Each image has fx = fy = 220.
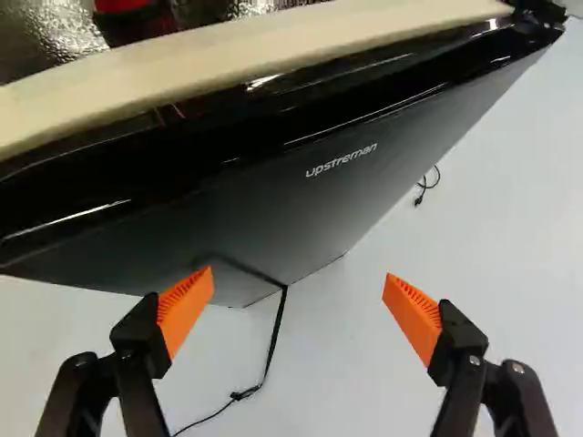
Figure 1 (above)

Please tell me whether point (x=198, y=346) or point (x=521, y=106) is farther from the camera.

point (x=521, y=106)

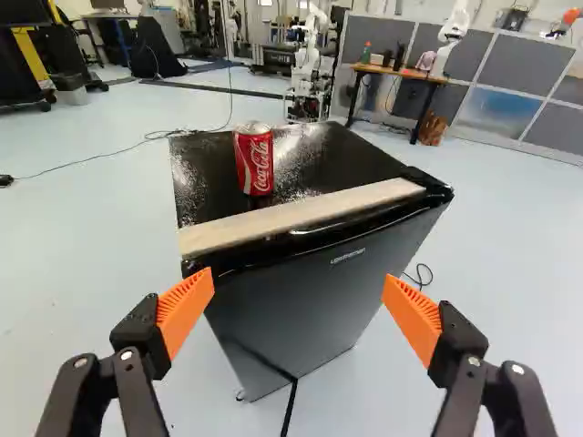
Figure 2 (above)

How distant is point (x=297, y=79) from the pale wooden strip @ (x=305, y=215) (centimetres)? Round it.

299cm

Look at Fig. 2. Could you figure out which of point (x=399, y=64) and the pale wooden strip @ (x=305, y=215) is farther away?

point (x=399, y=64)

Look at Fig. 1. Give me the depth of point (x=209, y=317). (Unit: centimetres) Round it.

80cm

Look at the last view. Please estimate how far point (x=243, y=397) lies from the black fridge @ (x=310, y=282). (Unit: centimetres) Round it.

71cm

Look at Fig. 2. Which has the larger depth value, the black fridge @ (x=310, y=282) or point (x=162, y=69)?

point (x=162, y=69)

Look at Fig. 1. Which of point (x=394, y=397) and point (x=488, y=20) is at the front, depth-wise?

point (x=488, y=20)

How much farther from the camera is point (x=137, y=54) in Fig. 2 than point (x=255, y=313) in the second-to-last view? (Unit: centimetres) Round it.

332cm

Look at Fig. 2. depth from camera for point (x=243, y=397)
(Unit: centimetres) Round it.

80cm

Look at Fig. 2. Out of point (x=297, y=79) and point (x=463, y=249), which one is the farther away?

point (x=297, y=79)

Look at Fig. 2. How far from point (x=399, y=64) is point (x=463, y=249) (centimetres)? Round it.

228cm

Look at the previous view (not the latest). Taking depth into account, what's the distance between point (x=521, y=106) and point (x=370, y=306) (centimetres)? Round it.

170cm

